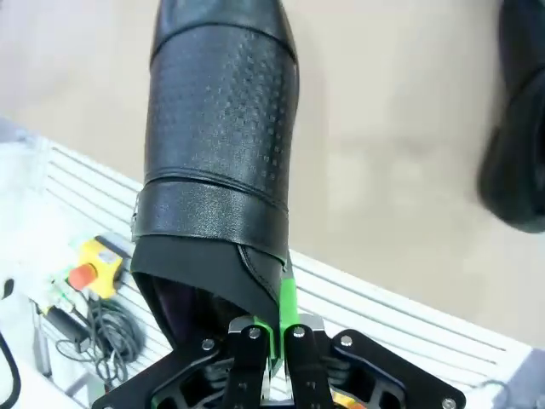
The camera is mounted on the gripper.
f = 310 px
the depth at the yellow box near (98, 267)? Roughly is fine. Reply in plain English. Maybe 46 centimeters.
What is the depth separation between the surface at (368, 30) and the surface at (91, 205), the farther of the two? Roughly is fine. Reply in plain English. About 27 centimeters.
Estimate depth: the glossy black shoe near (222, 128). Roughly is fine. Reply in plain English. About 11 centimeters.
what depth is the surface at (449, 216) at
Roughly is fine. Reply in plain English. It's about 25 centimeters away.
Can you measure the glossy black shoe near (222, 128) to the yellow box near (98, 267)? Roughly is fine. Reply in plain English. They're about 46 centimeters apart.
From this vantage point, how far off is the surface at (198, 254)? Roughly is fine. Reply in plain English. Somewhere near 10 centimeters.
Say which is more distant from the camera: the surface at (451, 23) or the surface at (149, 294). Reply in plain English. The surface at (451, 23) is farther.
